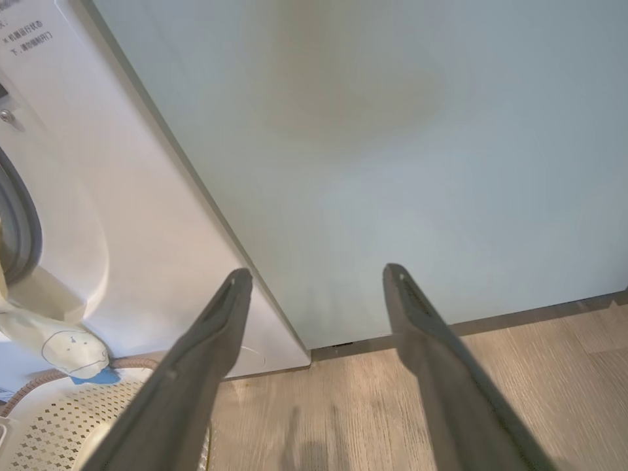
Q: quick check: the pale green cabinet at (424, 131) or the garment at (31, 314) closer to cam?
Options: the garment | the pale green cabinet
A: the pale green cabinet
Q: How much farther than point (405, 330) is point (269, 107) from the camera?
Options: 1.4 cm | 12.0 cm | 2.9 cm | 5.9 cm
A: 12.0 cm
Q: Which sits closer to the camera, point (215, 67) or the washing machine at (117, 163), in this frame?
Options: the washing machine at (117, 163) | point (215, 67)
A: point (215, 67)
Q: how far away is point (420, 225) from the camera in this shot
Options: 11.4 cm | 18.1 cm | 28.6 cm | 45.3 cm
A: 28.6 cm
